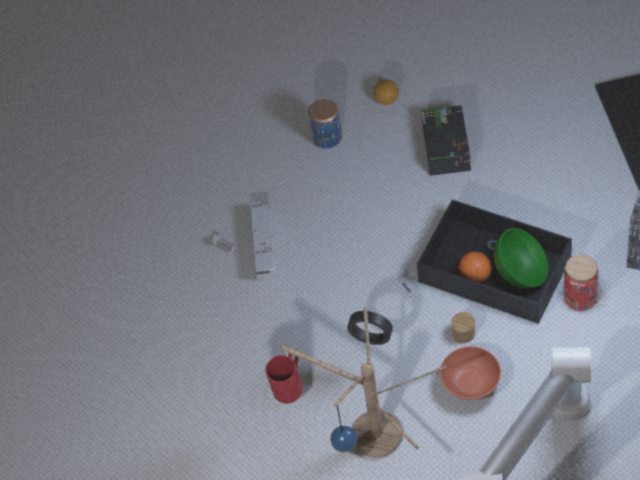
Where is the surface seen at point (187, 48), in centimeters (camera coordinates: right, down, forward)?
(-34.6, -50.0, 454.1)

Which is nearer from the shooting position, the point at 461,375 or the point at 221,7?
the point at 461,375

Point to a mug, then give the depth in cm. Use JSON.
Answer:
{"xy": [284, 378], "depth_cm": 372.6}

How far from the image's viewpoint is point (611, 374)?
12.625ft

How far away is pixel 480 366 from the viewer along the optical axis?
3.882 metres

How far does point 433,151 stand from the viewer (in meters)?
4.180

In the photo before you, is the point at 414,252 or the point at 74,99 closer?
the point at 414,252

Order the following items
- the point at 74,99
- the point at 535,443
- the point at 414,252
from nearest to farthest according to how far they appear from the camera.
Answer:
1. the point at 535,443
2. the point at 414,252
3. the point at 74,99

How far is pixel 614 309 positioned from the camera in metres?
3.946

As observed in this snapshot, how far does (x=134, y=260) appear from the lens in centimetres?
415.7

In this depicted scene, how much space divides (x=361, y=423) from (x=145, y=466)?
0.484 m

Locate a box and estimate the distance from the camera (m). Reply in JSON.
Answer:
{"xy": [262, 240], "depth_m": 4.106}

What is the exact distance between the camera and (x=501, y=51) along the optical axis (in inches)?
174.41

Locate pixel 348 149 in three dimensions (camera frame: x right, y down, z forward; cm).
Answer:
(7.0, -22.3, 429.2)

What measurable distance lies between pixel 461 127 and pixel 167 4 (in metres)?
0.933

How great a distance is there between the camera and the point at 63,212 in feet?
13.988

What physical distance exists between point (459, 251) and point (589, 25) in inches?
30.60

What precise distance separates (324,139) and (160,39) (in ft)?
1.956

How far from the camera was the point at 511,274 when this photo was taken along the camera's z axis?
3920 mm
